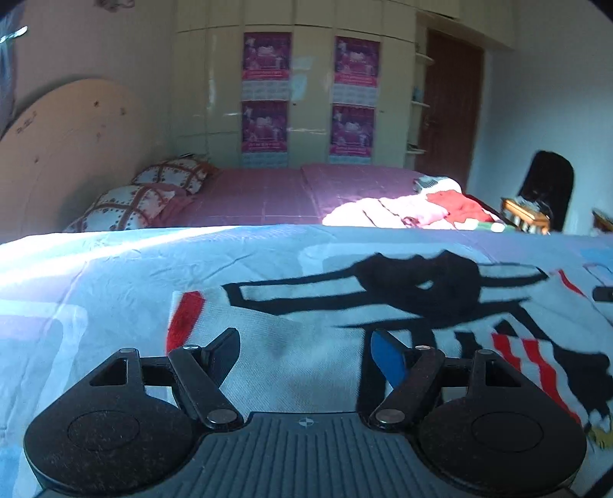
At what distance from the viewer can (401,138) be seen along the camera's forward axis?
234.4 centimetres

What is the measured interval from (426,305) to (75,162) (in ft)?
4.184

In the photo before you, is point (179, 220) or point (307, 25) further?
point (307, 25)

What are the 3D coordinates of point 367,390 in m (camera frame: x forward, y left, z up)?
(0.165, -0.039, -0.078)

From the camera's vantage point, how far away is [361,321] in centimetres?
22.4

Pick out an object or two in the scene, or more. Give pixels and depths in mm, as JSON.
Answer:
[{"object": "striped sweater", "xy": [307, 344], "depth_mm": 197}, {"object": "bed", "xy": [96, 287], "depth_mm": 239}]

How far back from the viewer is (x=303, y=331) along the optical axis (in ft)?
0.681

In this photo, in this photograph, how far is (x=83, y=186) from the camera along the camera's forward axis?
0.907 meters

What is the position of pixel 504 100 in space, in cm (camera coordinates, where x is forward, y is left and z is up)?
(220.4, -220.3, 182.7)

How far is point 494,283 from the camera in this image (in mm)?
273

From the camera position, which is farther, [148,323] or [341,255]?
[341,255]

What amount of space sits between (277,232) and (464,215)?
3.538 feet

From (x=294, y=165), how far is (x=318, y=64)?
911 millimetres

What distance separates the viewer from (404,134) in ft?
7.623

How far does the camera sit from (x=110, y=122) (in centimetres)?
103.9

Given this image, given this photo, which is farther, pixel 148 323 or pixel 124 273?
pixel 124 273

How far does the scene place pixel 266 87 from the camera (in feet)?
6.496

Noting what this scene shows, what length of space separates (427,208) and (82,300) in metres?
1.251
